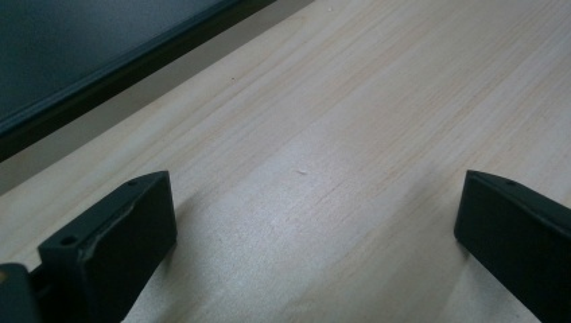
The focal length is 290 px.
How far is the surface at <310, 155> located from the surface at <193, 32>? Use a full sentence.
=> The Euclidean distance from the surface at <310, 155> to the surface at <193, 32> measures 0.093 m.
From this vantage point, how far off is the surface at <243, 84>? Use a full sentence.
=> The distance from the camera to the surface at <243, 84> is 0.158 m.
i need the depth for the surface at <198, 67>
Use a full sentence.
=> From the lens, the surface at <198, 67> is about 0.163 m away.
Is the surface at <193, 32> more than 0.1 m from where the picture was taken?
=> yes
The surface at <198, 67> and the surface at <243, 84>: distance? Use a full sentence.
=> As the crow flies, the surface at <198, 67> to the surface at <243, 84> is 0.028 m.
